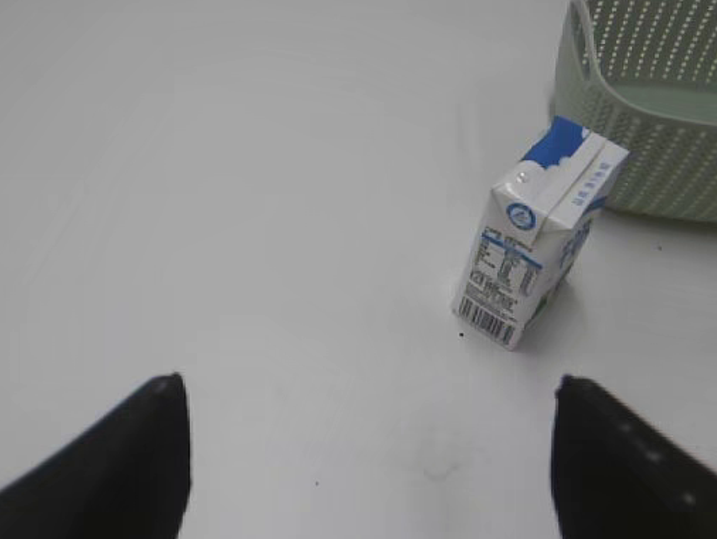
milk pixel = x=540, y=234
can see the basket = Yes.
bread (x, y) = No bread visible.
